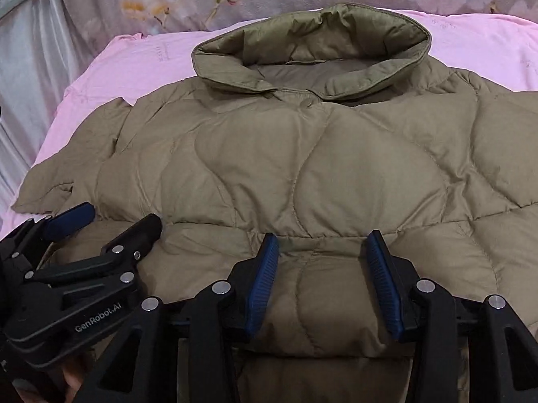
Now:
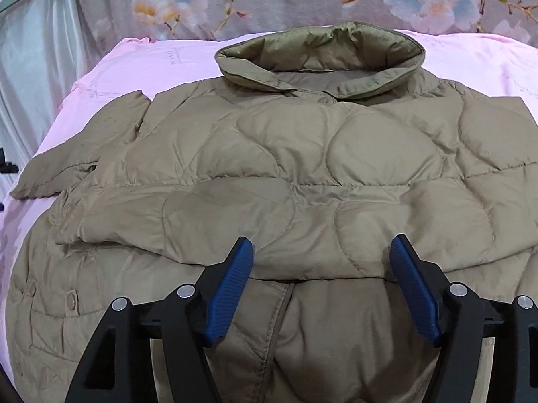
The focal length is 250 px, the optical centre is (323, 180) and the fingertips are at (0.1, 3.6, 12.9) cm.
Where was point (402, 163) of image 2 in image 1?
[391, 201]
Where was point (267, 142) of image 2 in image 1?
[222, 175]
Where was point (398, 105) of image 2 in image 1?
[396, 107]
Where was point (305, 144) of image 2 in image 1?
[269, 175]
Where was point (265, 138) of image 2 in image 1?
[219, 168]
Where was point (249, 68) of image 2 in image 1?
[223, 67]
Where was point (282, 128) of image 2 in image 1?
[240, 151]
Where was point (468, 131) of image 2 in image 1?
[483, 147]
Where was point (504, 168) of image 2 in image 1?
[525, 205]
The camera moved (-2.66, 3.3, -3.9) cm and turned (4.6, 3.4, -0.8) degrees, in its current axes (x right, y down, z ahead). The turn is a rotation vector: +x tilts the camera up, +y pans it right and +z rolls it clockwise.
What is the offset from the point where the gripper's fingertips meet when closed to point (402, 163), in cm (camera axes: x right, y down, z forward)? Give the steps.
Match in image 1: (391, 201)
Lens distortion: small
Without the rotation = (391, 201) rotated by (-4.6, -3.4, 0.8) degrees = (375, 222)
Disparity in y = 222 - 163 = 59 px
Pixels from centre = 222 - 180 = 42 px
Depth = (focal length * move down - pixels from centre * move ahead) / disparity = (250 * 3.3 - 42 * (-3.9)) / 59 = (825 - (-163.8)) / 59 = 988.8 / 59 = 16.8 cm
Right of the camera ~ 5.5 cm
Down from the camera ~ -1.2 cm
Offset = (right, down, depth) - fingertips = (5.5, -1.2, 16.8) - (0.1, 3.6, 12.9) = (5.4, -4.8, 3.9) cm
Between the fingers? no
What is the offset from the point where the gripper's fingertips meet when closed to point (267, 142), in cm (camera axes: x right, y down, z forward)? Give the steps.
Match in image 1: (222, 175)
Lens distortion: small
Without the rotation = (222, 175) rotated by (-4.6, -3.4, 0.8) degrees = (204, 194)
Disparity in x = 204 - 267 = -63 px
Pixels from centre = 204 - 323 = -119 px
Depth = (focal length * move right - pixels from centre * move ahead) / disparity = (250 * (-2.66) - (-119) * (-3.9)) / (-63) = (-665 - 464.1) / (-63) = -1129.1 / (-63) = 17.9 cm
Right of the camera = (x - centre x) * depth / focal length = (267 - 323) * 17.9 / 250 = -4.0 cm
Down from the camera = (y - centre y) * depth / focal length = (142 - 180) * 17.9 / 250 = -2.7 cm
Offset = (right, down, depth) - fingertips = (-4.0, -2.7, 17.9) - (0.1, 3.6, 12.9) = (-4.1, -6.3, 5.0) cm
Between the fingers? no
